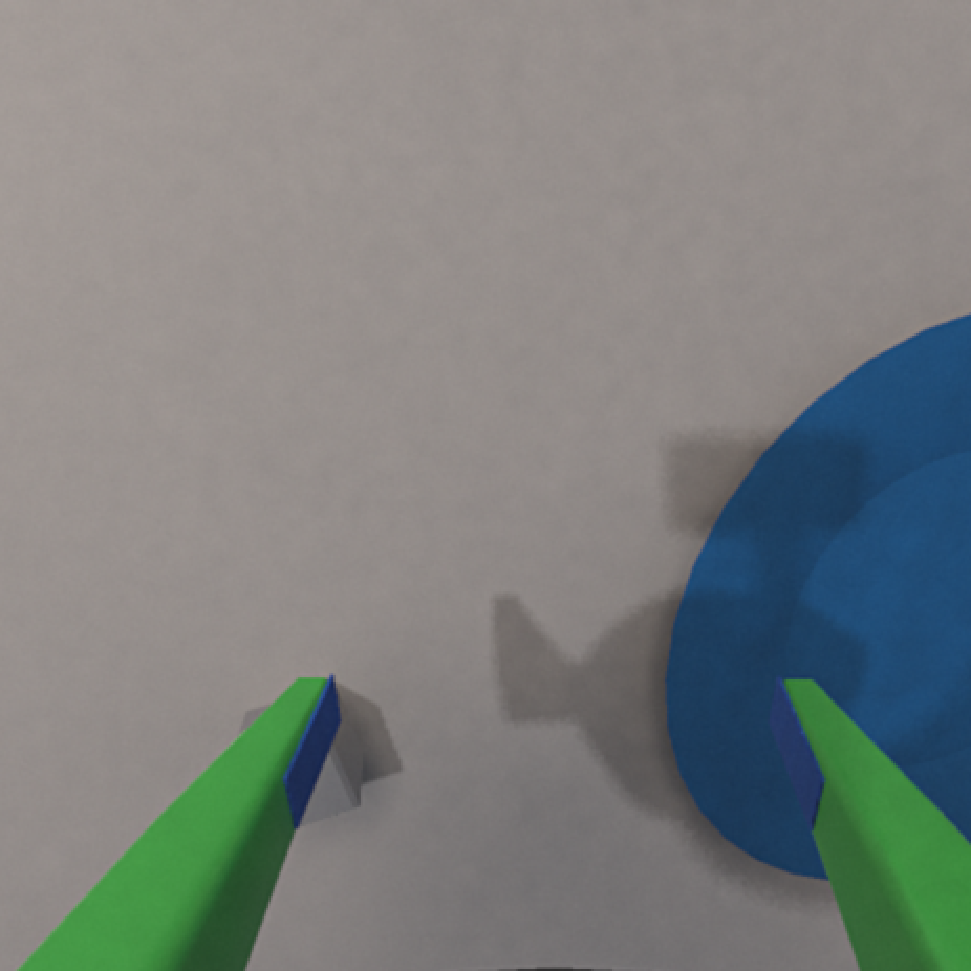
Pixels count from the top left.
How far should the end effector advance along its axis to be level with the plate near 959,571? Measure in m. approx. 0.133 metres
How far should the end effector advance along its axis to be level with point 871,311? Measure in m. approx. 0.134 metres
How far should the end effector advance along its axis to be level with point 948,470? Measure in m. approx. 0.134 metres
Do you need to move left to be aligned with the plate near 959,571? nope
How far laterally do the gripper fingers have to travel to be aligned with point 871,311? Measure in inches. right 4.1 inches
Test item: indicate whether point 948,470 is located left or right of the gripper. right
